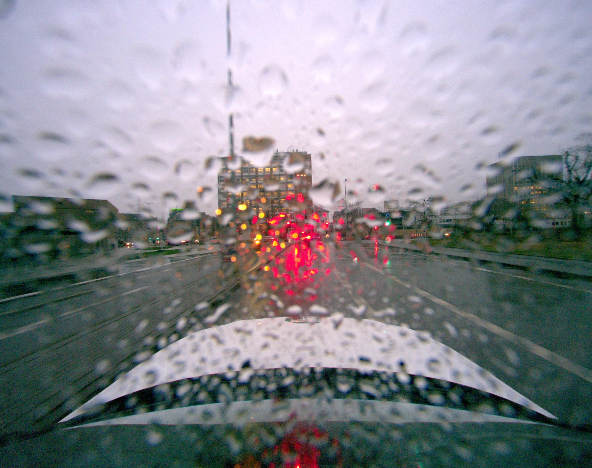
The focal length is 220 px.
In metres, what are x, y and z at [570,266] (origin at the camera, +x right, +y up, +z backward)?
(10.28, -1.28, -8.43)

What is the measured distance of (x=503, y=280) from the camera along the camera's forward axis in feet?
23.1

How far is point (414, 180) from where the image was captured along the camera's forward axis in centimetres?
2533

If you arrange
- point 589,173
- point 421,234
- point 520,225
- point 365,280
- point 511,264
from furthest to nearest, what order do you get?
point 520,225
point 421,234
point 589,173
point 511,264
point 365,280

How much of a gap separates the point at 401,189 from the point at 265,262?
2155cm

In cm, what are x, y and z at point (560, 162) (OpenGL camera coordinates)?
(2897, 773, -2465)

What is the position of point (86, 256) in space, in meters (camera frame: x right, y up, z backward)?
(-21.15, -2.31, -21.90)

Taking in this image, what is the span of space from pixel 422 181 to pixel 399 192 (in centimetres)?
258

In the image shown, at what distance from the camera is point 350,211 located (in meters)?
34.0

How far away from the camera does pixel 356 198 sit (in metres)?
27.6

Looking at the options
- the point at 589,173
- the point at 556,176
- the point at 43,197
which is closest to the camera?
the point at 589,173

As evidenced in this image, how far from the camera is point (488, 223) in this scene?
182 ft

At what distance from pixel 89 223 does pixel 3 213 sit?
635 cm

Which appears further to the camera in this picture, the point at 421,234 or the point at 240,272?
the point at 421,234

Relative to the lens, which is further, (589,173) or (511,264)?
(589,173)

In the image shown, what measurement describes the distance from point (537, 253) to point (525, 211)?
252ft

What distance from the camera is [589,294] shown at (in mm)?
5293

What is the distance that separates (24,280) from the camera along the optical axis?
8.76m

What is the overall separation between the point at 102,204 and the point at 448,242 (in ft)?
150

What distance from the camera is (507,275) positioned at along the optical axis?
301 inches

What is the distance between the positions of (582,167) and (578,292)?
1147 inches

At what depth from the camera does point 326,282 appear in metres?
33.9
